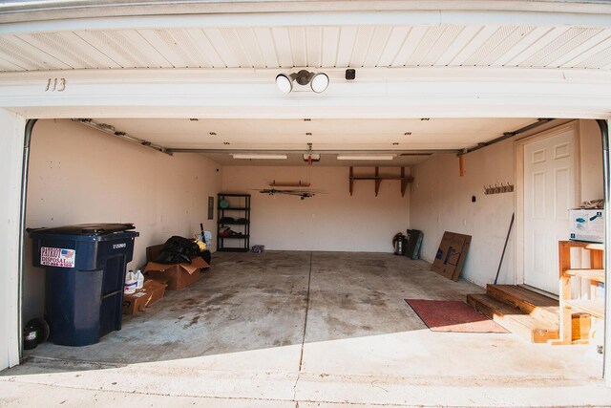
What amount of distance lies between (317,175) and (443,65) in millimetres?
7003

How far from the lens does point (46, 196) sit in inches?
125

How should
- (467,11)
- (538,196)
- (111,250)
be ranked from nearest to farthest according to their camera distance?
(467,11), (111,250), (538,196)

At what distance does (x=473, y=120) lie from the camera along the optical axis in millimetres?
3568

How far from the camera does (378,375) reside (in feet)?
7.35

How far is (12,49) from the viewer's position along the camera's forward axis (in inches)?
77.1

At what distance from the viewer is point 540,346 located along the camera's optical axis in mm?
2713

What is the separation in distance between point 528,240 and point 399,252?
459cm

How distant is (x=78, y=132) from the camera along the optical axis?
364 centimetres

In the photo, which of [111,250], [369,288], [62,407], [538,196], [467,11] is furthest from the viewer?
[369,288]

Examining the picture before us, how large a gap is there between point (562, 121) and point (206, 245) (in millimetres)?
6818

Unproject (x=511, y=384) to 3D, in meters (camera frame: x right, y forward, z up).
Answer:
(1.60, 2.13, -1.40)

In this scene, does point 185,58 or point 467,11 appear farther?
point 185,58

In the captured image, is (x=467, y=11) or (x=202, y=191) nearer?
(x=467, y=11)

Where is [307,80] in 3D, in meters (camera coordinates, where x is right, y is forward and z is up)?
(0.02, 2.12, 0.96)

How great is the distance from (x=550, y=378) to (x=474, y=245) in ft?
10.8

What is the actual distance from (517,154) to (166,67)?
4674 mm

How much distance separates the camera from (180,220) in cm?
646

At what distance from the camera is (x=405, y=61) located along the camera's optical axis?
2092 mm

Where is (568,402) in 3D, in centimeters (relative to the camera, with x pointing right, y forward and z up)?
(186, 193, -140)

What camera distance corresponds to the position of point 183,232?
21.6ft

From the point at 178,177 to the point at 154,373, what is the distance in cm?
491

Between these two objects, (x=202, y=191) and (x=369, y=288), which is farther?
(x=202, y=191)
